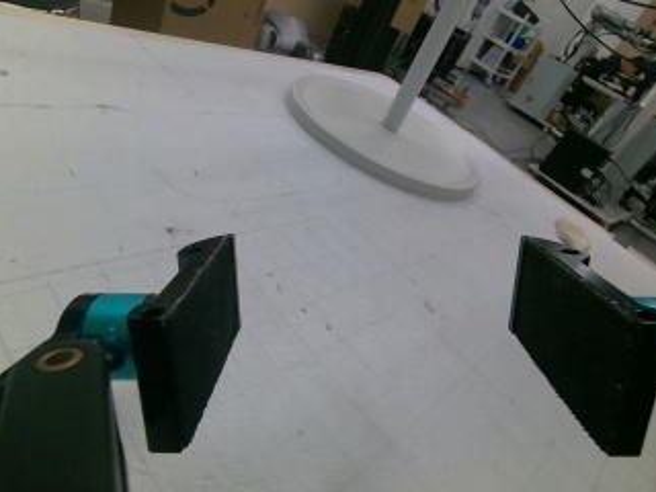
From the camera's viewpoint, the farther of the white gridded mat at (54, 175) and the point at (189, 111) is the point at (189, 111).
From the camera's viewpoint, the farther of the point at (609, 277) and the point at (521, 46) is the point at (521, 46).
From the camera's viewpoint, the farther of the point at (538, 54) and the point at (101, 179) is the point at (538, 54).
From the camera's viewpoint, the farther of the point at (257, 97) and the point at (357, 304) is the point at (257, 97).
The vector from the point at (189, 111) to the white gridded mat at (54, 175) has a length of 12.6 centimeters.
